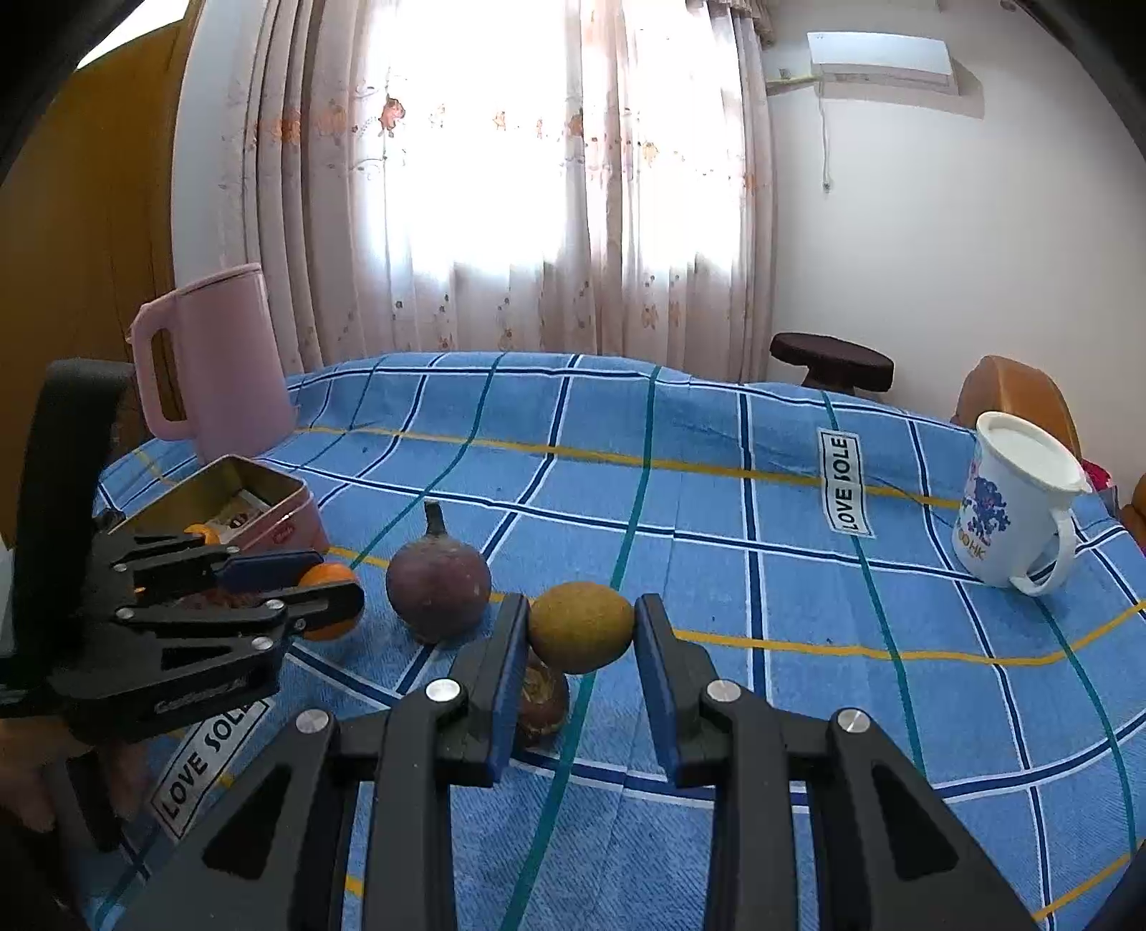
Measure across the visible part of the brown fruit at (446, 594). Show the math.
Real size ~ 4.9 cm
Endpoints: (405, 544), (473, 627)
Size in the image = sqrt((473 - 405)**2 + (627 - 544)**2) = 107 px
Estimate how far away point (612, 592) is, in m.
0.115
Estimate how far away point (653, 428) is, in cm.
34.2
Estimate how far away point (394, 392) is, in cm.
42.5
